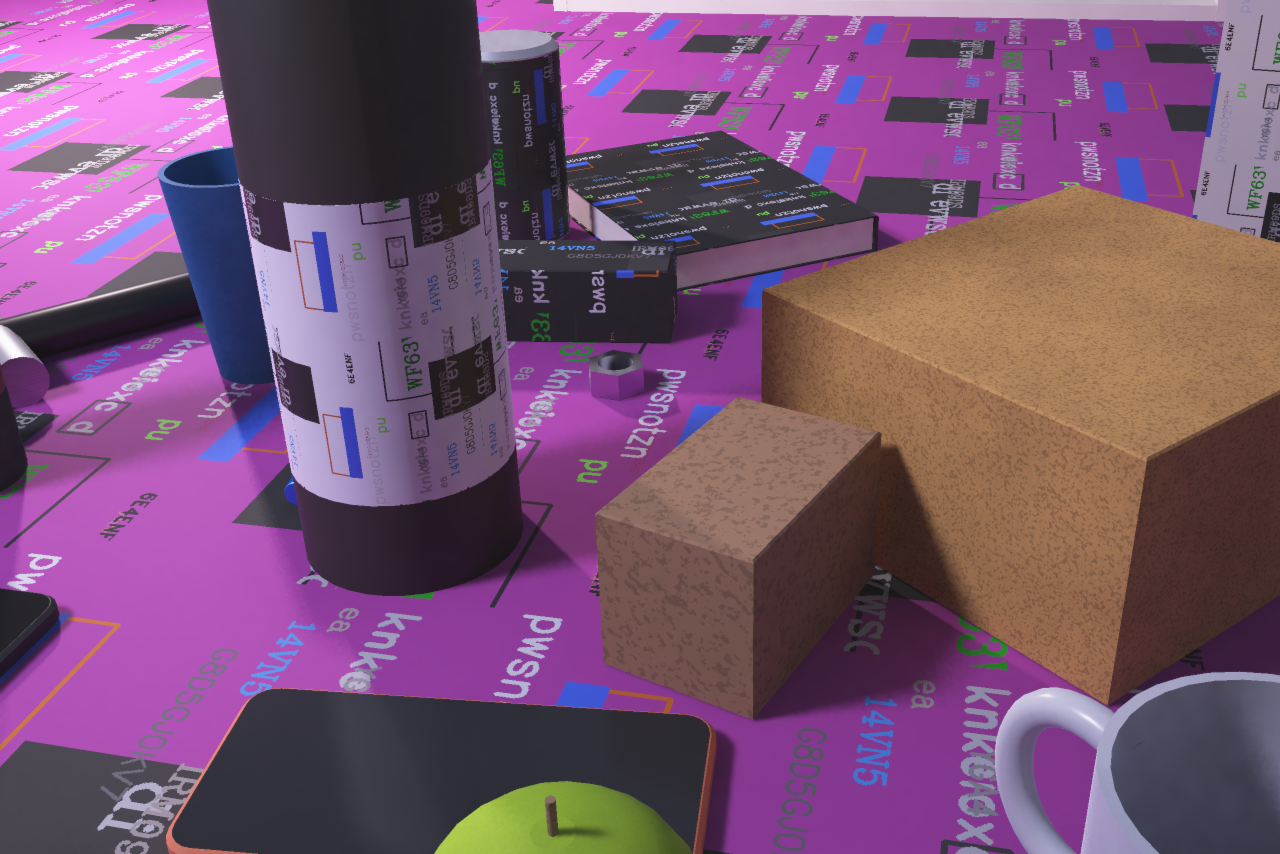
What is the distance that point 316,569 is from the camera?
1.750 ft

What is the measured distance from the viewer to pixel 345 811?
0.407 metres

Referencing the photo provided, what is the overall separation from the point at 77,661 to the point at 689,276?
0.403m

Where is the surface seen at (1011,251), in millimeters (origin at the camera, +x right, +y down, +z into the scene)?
(151, -71, 555)

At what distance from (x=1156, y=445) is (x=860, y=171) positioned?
1.873 feet

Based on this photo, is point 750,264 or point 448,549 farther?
point 750,264

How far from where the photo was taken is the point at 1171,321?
48.9 cm

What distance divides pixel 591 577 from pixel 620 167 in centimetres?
44.4

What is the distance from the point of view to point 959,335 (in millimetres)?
485

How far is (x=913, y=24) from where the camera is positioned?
135.5 centimetres

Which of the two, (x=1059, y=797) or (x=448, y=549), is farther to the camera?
(x=448, y=549)

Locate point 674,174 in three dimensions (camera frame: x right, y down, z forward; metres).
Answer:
(0.022, -0.164, 0.888)

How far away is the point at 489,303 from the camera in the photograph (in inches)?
19.39

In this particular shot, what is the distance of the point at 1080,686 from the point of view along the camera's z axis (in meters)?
0.455

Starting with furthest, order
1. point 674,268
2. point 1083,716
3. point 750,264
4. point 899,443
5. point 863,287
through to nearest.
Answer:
point 750,264
point 674,268
point 863,287
point 899,443
point 1083,716

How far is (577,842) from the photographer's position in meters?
0.311

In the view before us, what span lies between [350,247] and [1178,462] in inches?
10.69
